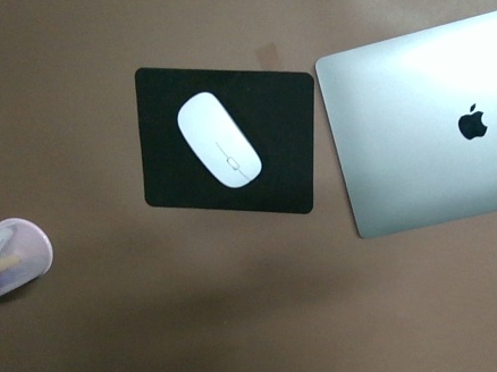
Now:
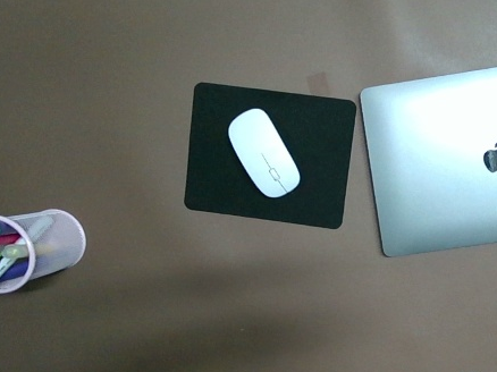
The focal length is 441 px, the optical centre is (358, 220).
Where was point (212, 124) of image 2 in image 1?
[160, 114]
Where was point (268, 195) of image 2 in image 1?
[230, 186]
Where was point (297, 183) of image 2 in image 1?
[259, 169]
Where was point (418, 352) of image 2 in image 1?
[405, 331]
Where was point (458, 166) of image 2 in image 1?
[432, 136]
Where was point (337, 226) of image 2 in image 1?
[308, 210]
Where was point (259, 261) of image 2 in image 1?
[231, 254]
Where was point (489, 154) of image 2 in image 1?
[464, 120]
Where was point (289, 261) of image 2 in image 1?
[263, 251]
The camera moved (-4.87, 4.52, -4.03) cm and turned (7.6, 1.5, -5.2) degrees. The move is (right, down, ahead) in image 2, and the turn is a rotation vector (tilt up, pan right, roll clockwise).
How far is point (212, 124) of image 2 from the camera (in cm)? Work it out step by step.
Match in image 1: (160, 114)
Lens distortion: small
With the camera's turn undone = (160, 114) rotated by (-7.6, -1.5, 5.2) degrees = (159, 156)
Disparity in x = 159 − 212 = -53 px
Pixels from centre = 159 − 358 = -199 px
Depth = (focal length × move right − pixels from centre × move ahead) / disparity = (441 × (-4.87) − (-199) × (-4.03)) / (-53) = (-2147.67 − 801.97) / (-53) = -2949.64 / (-53) = 55.7 cm
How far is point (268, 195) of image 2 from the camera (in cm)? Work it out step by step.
Match in image 1: (230, 186)
Lens distortion: small
With the camera's turn undone = (230, 186) rotated by (-7.6, -1.5, 5.2) degrees = (219, 232)
Disparity in x = 219 − 268 = -49 px
Pixels from centre = 219 − 358 = -139 px
Depth = (focal length × move right − pixels from centre × move ahead) / disparity = (441 × (-4.87) − (-139) × (-4.03)) / (-49) = (-2147.67 − 560.17) / (-49) = -2707.84 / (-49) = 55.3 cm
